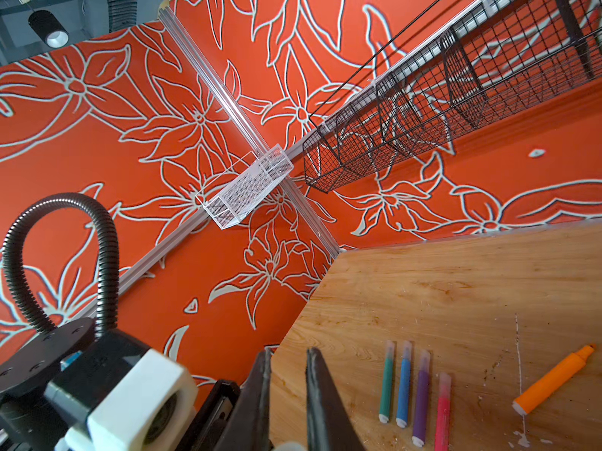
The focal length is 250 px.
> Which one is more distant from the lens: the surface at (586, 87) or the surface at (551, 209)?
surface at (551, 209)
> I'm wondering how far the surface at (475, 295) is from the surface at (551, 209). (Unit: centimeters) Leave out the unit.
22.1
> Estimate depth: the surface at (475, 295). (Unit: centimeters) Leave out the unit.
49.1
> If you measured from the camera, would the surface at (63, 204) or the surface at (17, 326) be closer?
surface at (63, 204)
